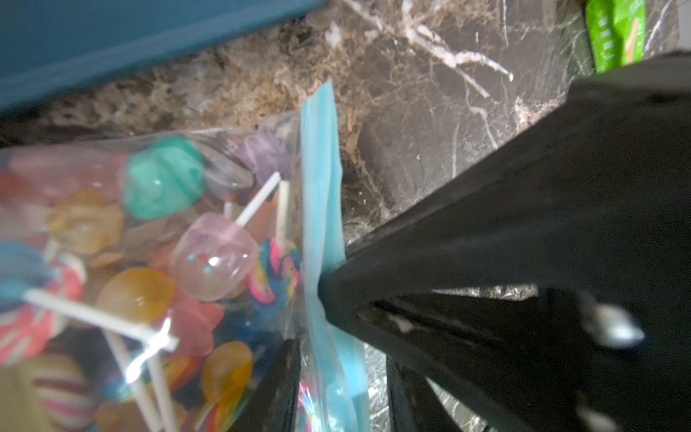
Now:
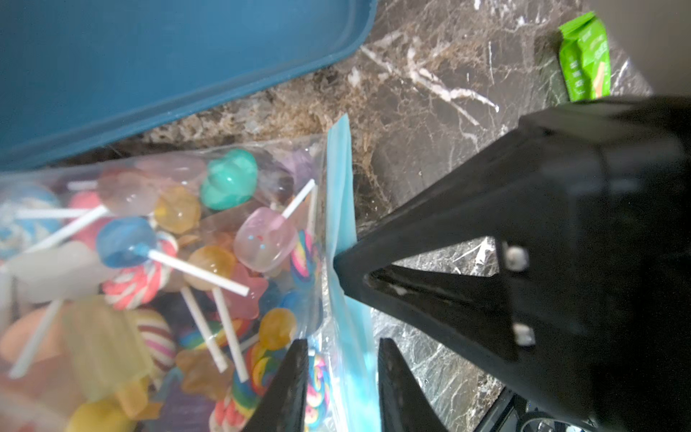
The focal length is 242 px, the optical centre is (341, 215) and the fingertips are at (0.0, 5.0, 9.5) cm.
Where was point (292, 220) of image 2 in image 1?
[250, 229]
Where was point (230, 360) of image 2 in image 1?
[161, 420]
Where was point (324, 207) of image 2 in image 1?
[299, 203]
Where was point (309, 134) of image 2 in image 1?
[275, 110]
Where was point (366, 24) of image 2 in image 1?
out of view
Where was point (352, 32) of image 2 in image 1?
out of view
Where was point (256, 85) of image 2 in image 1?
[189, 40]
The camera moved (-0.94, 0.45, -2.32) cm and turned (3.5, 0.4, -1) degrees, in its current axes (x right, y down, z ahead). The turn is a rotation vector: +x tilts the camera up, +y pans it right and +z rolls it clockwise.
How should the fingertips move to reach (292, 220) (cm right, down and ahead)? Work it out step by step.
Same point in image 1: (250, 229)
Lens distortion: small
Without the rotation = (250, 229) rotated by (-3.5, -0.4, 1) degrees = (247, 242)
Disparity in x = 247 − 292 = -45 px
Pixels from centre = 247 − 341 = -94 px
Depth = (focal length × move right − pixels from centre × move ahead) / disparity = (242 × (-0.94) − (-94) × (-2.32)) / (-45) = (-227.48 − 218.08) / (-45) = -445.56 / (-45) = 9.9 cm
Right of the camera = (x − centre x) × depth / focal length = (292 − 341) × 9.9 / 242 = -2.0 cm
Down from the camera = (y − centre y) × depth / focal length = (220 − 215) × 9.9 / 242 = 0.2 cm
Offset = (right, down, depth) − fingertips = (-2.0, 0.2, 9.9) − (0.0, 5.0, 9.5) = (-2.0, -4.8, 0.4) cm
Between the fingers? no
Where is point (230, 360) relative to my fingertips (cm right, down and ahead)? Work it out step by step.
Same point in image 1: (161, 420)
Lens distortion: small
Without the rotation = (161, 420) rotated by (-3.5, -0.4, 1) degrees = (144, 445)
Disparity in x = 144 − 230 = -86 px
Pixels from centre = 144 − 341 = -197 px
Depth = (focal length × move right − pixels from centre × move ahead) / disparity = (242 × (-0.94) − (-197) × (-2.32)) / (-86) = (-227.48 − 457.04) / (-86) = -684.52 / (-86) = 8.0 cm
Right of the camera ≈ -3.7 cm
Down from the camera ≈ 4.5 cm
Offset = (right, down, depth) − fingertips = (-3.7, 4.5, 8.0) − (0.0, 5.0, 9.5) = (-3.7, -0.5, -1.5) cm
Between the fingers? maybe
